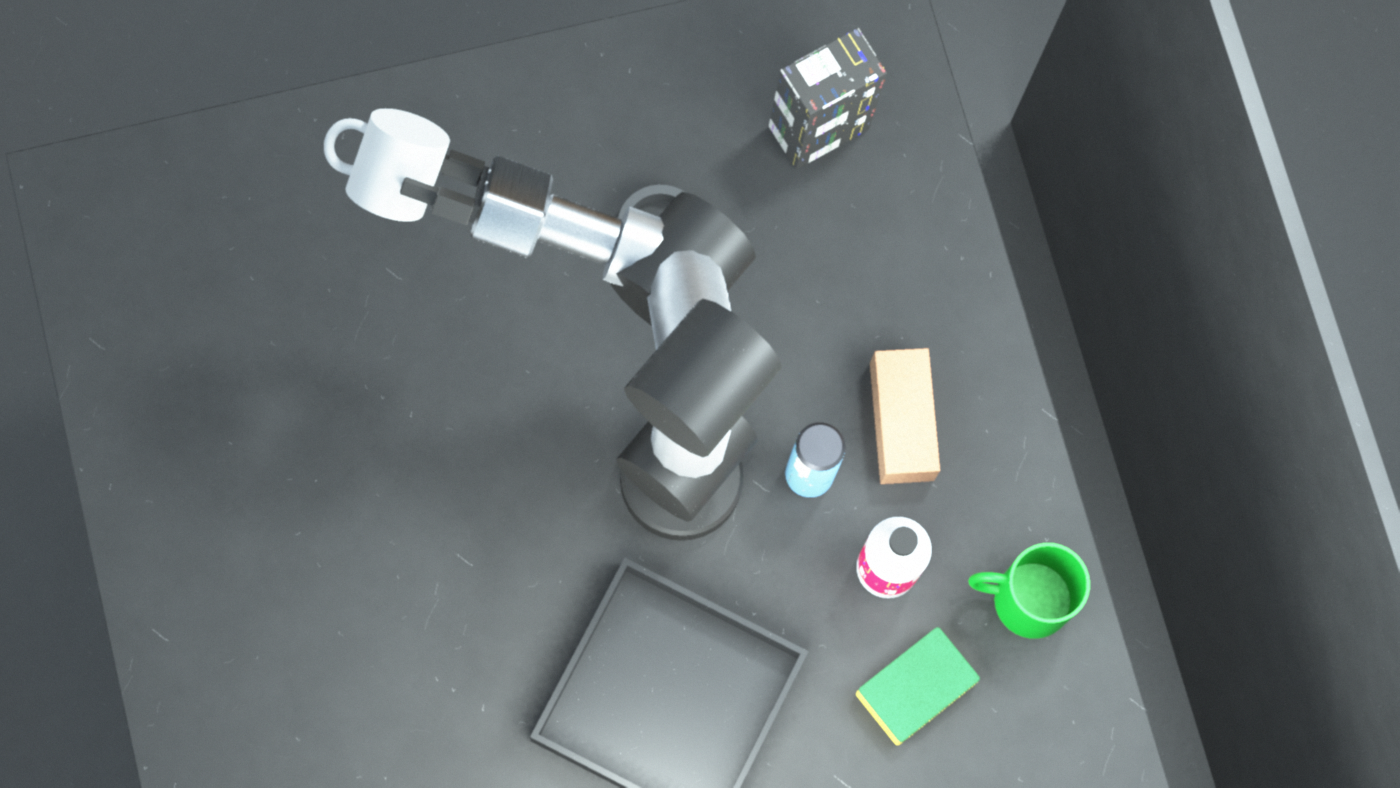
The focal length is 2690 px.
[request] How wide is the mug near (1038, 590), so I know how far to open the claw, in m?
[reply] 0.10
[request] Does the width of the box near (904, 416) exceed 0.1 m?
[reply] no
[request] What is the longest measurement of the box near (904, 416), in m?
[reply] 0.15
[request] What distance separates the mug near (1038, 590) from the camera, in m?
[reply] 2.93
